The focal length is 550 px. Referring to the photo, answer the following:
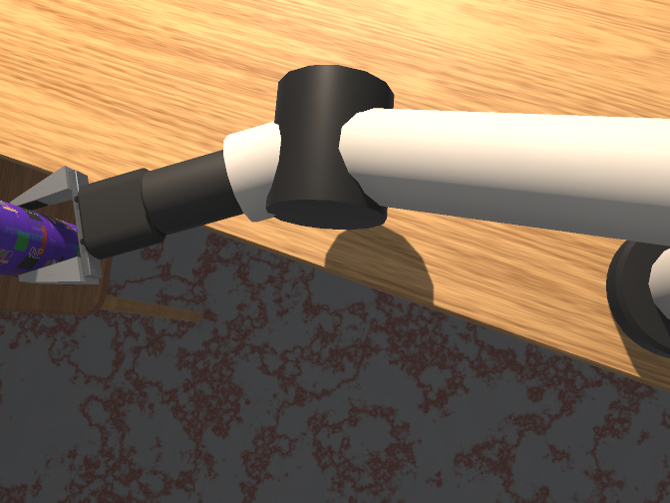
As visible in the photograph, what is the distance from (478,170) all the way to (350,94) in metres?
0.112

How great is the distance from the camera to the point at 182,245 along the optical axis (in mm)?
1542

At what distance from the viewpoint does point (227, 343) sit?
146.4cm

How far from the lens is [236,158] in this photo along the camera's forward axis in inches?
15.25

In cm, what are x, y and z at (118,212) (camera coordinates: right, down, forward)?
(-16.0, -2.9, 42.1)

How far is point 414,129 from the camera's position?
33.9cm

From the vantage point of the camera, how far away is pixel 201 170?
0.401 meters

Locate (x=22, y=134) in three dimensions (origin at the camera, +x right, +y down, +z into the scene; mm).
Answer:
(-326, -123, 601)

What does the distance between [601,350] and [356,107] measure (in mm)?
287

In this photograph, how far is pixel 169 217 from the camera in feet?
1.341

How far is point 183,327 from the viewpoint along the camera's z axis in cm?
149.7

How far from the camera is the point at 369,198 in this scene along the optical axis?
37.1 cm

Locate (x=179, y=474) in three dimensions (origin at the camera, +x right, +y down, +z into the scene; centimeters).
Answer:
(-39.1, 56.5, 142.5)

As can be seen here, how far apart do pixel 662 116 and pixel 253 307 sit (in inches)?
45.23

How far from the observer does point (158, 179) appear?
408 millimetres

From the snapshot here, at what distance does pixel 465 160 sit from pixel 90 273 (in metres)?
0.288
